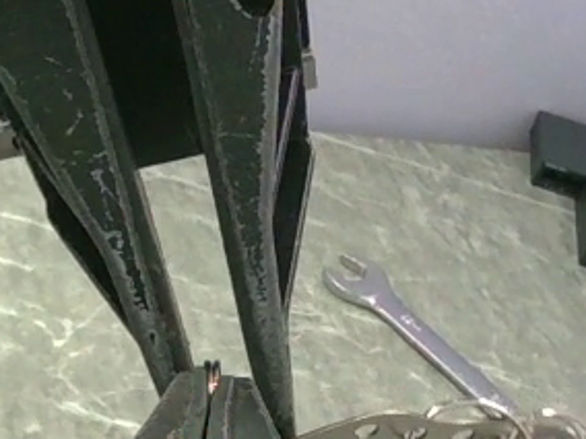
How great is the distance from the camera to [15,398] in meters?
0.468

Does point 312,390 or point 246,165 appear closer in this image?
point 246,165

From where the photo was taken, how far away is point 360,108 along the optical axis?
2.655ft

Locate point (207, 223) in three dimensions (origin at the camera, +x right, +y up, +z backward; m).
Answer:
(-0.061, -0.004, -0.634)

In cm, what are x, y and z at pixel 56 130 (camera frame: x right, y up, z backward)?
(-4.0, 1.5, -15.0)

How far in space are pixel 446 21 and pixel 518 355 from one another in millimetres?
311

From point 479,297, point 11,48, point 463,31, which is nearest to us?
point 11,48

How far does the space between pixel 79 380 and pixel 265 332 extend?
358 millimetres

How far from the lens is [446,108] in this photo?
32.75 inches

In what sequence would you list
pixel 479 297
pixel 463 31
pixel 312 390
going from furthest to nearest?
pixel 463 31
pixel 479 297
pixel 312 390

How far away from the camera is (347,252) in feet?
2.122

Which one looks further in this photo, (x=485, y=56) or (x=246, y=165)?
(x=485, y=56)

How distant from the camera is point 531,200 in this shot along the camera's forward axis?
770mm

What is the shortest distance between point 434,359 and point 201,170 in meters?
0.234

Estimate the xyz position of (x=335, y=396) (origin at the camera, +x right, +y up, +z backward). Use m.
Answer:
(0.024, -0.106, -0.528)

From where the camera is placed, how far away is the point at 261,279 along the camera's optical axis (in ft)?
0.509

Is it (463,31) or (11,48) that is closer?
(11,48)

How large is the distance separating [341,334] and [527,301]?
16.1 centimetres

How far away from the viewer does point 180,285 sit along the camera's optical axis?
0.575 m

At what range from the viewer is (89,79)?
149 mm

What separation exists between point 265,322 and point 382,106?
67.2cm

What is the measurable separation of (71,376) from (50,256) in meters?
0.103

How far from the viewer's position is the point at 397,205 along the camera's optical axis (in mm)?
714
